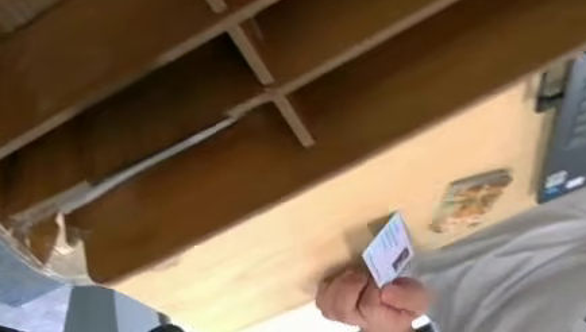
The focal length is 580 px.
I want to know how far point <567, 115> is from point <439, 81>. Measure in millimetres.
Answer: 333 millimetres
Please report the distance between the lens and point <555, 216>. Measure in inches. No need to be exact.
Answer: 34 inches
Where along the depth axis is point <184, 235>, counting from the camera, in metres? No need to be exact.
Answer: 0.20 metres
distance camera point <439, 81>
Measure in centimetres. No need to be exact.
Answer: 19 centimetres
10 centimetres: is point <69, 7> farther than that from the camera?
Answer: yes
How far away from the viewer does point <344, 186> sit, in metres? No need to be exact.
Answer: 0.49 metres
